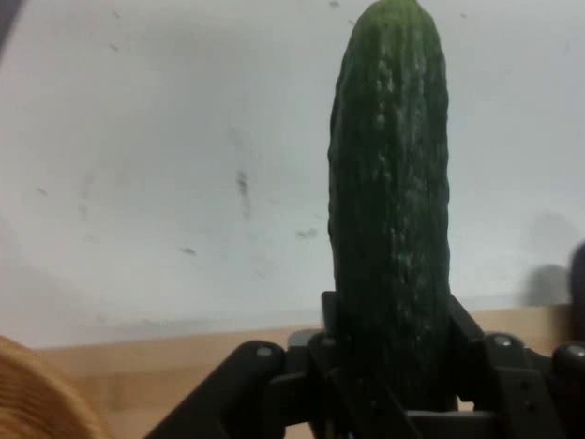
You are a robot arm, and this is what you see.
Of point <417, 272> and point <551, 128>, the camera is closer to point <417, 272>.
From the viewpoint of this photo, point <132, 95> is 45 centimetres away.
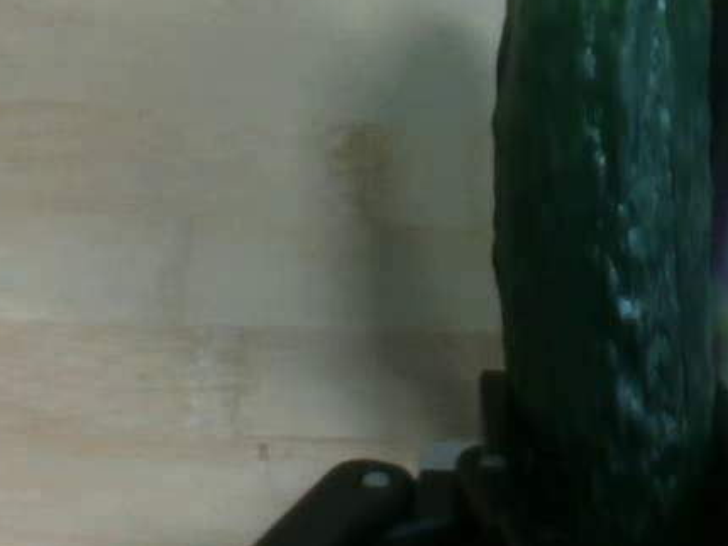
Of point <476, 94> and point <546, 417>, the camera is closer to point <546, 417>.
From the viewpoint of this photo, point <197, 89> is 23 centimetres away.
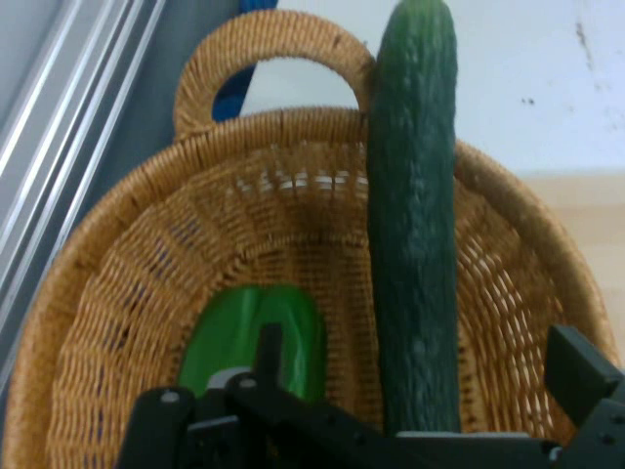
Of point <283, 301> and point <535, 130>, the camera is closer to point <283, 301>.
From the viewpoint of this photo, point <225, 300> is 33 centimetres away.
